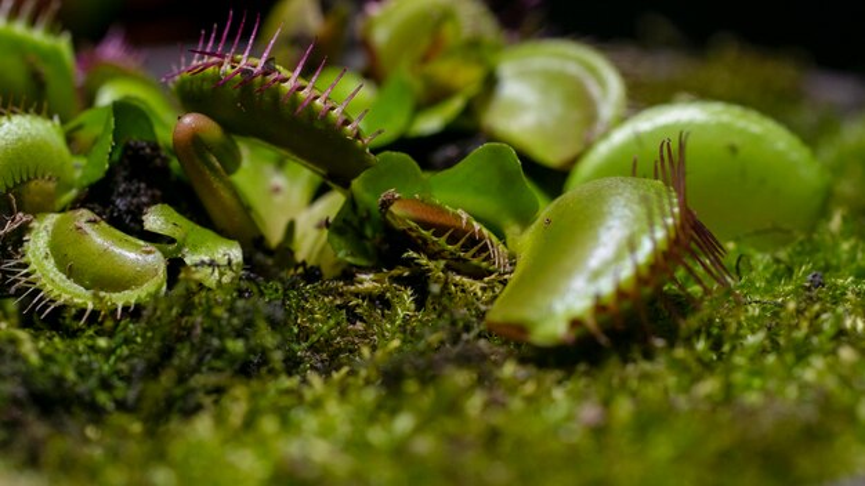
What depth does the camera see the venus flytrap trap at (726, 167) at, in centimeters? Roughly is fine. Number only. 13
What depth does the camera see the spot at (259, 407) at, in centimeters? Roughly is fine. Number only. 10
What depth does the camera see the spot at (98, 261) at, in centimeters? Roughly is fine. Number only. 11
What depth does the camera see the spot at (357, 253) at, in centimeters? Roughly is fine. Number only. 11
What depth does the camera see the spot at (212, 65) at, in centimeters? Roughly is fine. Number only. 11
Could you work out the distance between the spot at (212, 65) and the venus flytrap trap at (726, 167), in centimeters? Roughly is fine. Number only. 5
